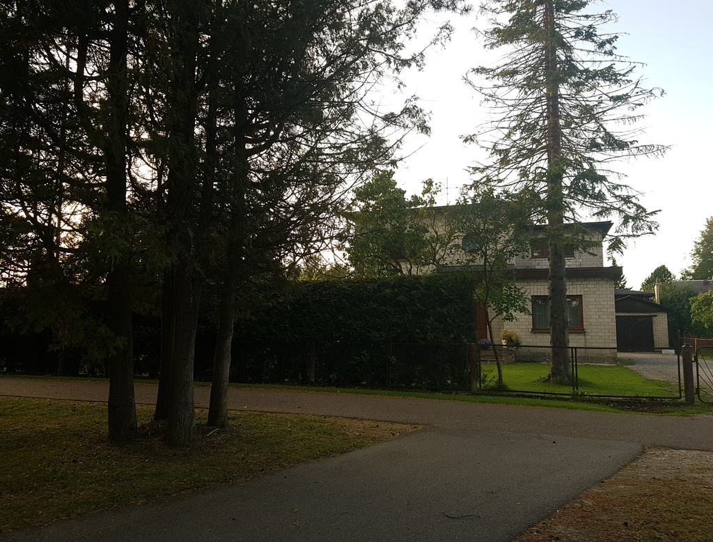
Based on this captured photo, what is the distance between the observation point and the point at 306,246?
7.73 metres

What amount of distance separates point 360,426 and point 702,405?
7439 millimetres

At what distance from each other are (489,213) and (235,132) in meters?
8.60

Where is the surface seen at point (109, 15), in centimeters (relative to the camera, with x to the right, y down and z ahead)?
(-291, -301, 639)

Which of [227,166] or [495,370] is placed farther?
[495,370]

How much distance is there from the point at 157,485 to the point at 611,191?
14631 millimetres

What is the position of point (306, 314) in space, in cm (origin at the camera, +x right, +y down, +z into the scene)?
(-133, 116, 1445)

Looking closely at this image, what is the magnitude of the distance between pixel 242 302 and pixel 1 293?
3.49 m

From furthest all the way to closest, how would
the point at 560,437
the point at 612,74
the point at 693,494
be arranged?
the point at 612,74 → the point at 560,437 → the point at 693,494

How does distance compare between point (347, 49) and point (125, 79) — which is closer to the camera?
point (125, 79)

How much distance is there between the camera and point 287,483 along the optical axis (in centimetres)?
581

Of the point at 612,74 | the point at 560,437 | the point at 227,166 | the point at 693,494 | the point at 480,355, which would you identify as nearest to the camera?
the point at 693,494

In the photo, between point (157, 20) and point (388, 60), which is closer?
point (157, 20)

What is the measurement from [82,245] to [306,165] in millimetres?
2918

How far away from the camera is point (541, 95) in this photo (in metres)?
16.7

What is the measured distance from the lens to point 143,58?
629cm

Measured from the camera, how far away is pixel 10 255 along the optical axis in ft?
21.9

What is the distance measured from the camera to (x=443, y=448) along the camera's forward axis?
24.5 feet

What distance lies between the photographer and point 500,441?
7.98m

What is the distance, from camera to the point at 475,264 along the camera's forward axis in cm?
1547

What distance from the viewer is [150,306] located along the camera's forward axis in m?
9.66

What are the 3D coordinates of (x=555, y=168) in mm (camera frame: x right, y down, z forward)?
(5562, -2863, 15109)

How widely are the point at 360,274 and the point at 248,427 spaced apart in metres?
4.37
